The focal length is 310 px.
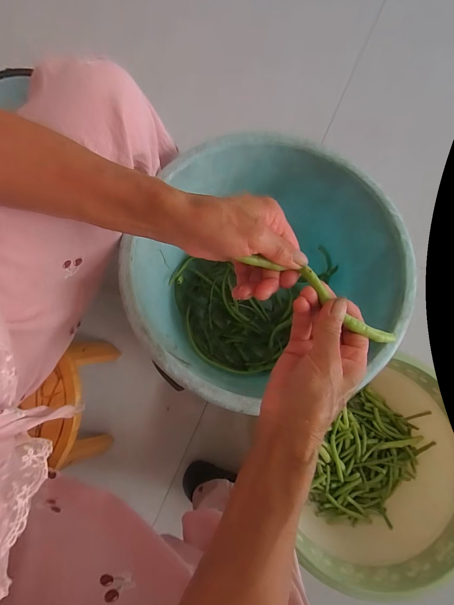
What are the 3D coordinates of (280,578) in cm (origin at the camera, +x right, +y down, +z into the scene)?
(3.2, 16.4, 18.2)

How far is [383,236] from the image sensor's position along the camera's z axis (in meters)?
0.401

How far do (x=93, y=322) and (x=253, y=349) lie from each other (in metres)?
0.343

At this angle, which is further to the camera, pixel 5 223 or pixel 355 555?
pixel 355 555

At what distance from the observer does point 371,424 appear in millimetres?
583

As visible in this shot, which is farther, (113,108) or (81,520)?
(81,520)

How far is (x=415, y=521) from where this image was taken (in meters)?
0.524

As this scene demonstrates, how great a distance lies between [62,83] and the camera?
259 mm

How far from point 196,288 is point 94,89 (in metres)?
0.430

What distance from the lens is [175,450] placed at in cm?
59.5

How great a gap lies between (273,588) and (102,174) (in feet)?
0.943

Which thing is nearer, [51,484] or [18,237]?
[18,237]

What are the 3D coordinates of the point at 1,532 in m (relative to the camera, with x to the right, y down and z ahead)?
(-0.132, 0.134, 0.180)

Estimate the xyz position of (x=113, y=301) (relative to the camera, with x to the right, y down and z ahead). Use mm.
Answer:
(-244, -3, 661)

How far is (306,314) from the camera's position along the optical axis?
0.842 ft

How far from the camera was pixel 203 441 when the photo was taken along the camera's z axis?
0.599 metres

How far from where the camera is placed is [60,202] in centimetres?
23.8

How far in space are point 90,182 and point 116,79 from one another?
10.9 centimetres

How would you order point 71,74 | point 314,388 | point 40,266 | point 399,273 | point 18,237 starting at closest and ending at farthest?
1. point 314,388
2. point 71,74
3. point 18,237
4. point 40,266
5. point 399,273

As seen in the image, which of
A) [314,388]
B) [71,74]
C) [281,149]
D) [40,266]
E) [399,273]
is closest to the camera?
[314,388]

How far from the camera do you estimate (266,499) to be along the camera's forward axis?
0.200m

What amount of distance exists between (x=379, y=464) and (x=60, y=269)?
2.009ft

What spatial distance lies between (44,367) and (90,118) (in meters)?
0.279
